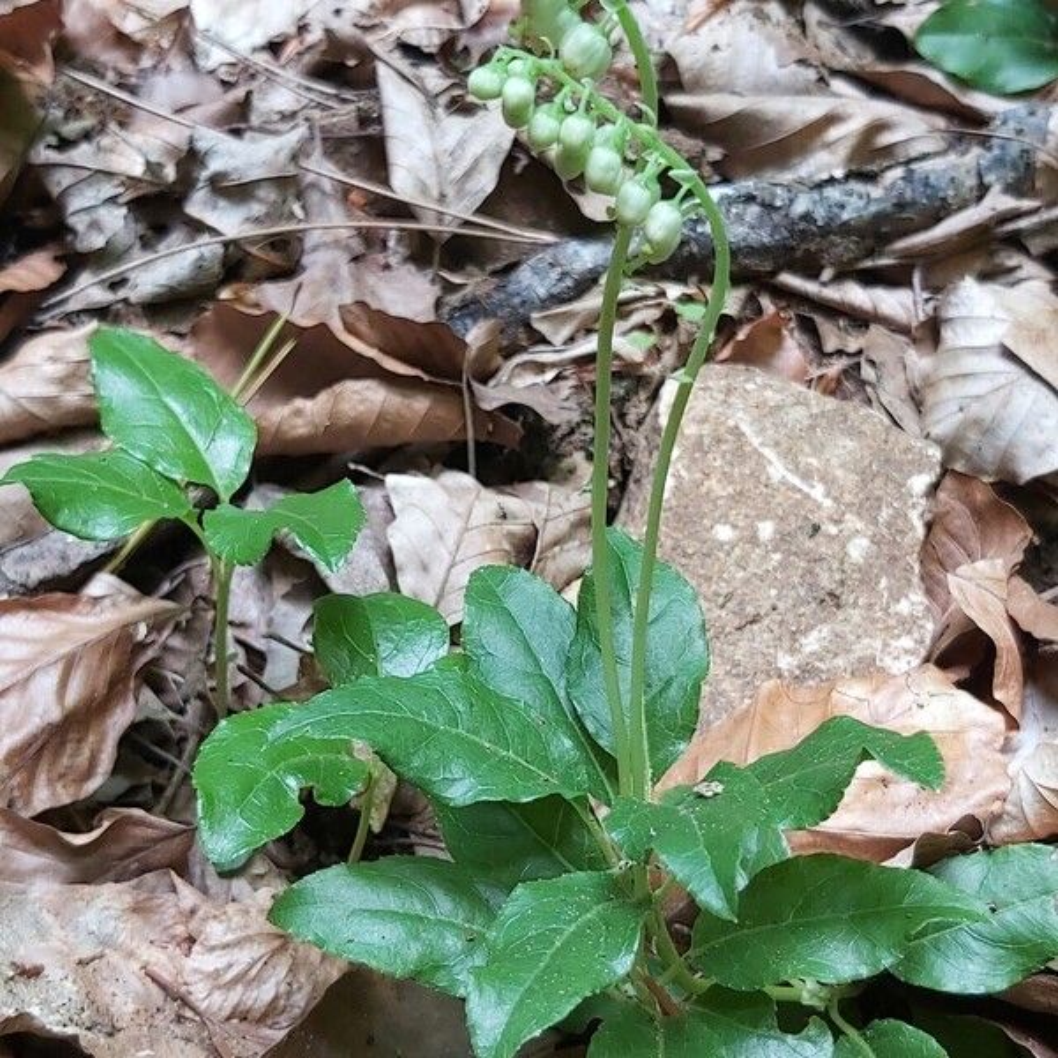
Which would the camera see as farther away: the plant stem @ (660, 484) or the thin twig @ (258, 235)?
the thin twig

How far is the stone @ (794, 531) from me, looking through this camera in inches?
13.8 inches

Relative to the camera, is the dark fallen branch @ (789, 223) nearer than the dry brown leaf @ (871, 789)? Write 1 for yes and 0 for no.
0

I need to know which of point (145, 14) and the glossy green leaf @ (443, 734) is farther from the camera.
point (145, 14)

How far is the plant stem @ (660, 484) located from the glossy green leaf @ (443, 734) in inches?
1.8 inches

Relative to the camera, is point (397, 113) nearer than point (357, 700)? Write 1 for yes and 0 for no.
0

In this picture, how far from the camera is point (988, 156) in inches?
16.9 inches

